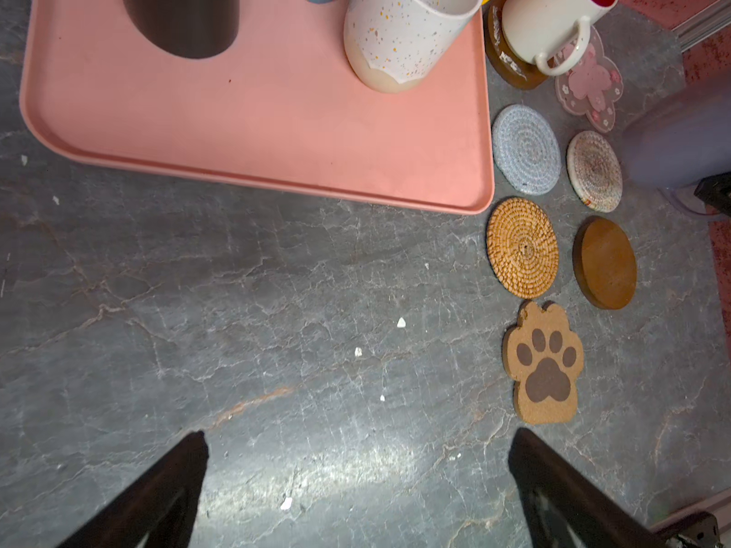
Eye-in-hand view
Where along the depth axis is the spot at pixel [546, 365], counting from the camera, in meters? Depth: 0.343 meters.
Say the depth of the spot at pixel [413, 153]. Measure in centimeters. It's about 31.1 centimeters away.
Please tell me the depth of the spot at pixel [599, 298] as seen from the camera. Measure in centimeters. Estimated at 38.4 centimeters.
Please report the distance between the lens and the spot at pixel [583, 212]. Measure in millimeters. Looks like 410 millimeters.
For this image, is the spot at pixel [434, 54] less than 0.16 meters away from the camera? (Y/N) N
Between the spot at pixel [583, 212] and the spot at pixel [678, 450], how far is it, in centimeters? Around 32.8 centimeters, point to point.
